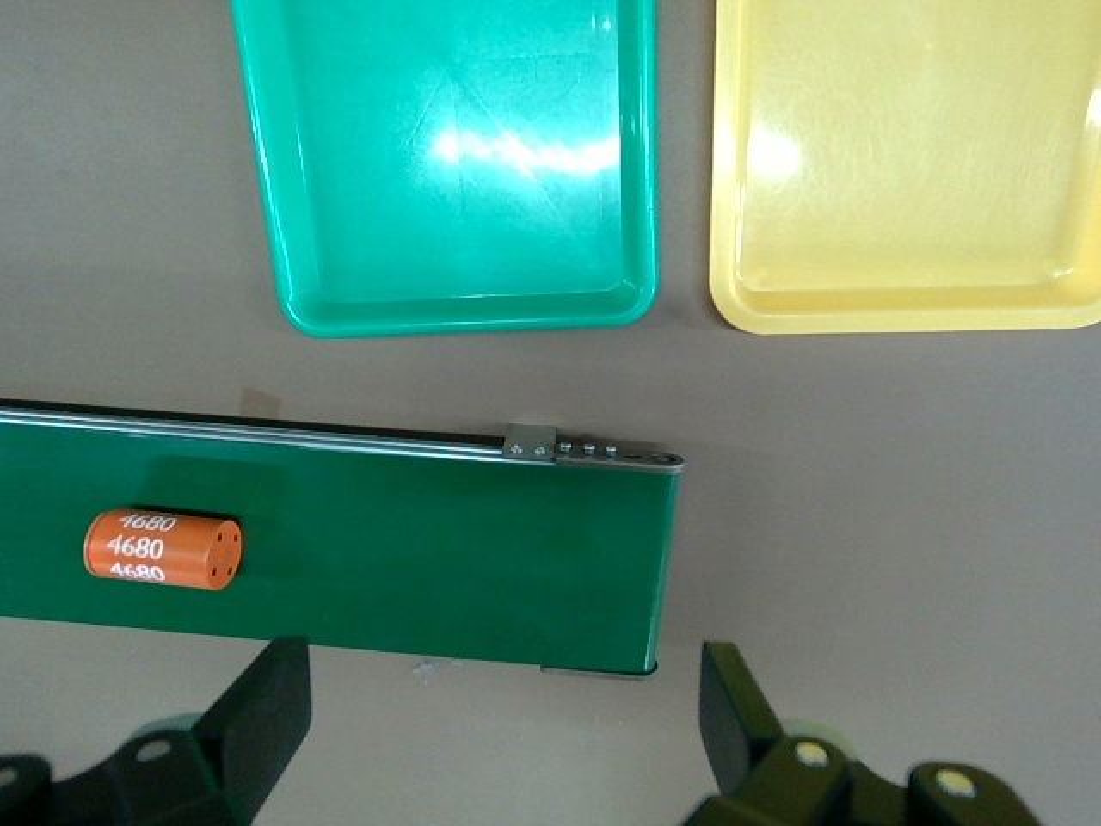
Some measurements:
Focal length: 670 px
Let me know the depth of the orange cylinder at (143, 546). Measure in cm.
42.1 centimeters
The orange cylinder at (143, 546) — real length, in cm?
9.6 centimeters
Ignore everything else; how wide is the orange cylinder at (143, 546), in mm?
43 millimeters
